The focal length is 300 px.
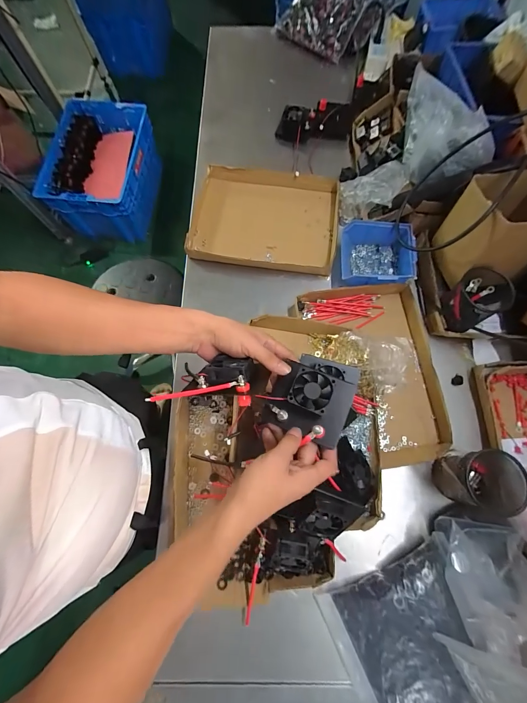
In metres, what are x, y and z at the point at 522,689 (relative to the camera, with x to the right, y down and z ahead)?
(0.281, 0.366, 0.314)

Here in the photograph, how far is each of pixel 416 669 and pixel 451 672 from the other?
1.82 inches

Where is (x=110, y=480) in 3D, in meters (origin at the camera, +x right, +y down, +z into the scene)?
(-0.174, 0.148, 0.346)

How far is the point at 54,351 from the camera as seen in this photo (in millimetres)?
355

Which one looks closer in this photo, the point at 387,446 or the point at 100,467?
the point at 100,467

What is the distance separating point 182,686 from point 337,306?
2.151 ft

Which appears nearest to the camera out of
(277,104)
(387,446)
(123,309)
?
(123,309)

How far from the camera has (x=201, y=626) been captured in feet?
1.473

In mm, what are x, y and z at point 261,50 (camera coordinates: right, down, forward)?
(-5, -896, 911)

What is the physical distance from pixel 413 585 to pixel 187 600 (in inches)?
13.40

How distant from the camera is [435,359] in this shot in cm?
60.6

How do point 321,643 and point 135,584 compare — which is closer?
point 135,584

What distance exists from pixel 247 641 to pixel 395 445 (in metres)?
0.373

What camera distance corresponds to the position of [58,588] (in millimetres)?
300

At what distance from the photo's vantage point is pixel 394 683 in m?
0.396

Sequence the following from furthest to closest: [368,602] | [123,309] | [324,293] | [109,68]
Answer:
[109,68]
[324,293]
[368,602]
[123,309]

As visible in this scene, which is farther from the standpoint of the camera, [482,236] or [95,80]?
[95,80]

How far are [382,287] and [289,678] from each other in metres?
0.661

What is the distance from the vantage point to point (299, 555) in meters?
0.404

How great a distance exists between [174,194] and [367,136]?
3.986ft

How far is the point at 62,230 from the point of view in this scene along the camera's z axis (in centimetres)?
155.4

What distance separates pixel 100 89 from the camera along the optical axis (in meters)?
1.960

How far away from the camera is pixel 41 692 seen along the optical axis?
253mm
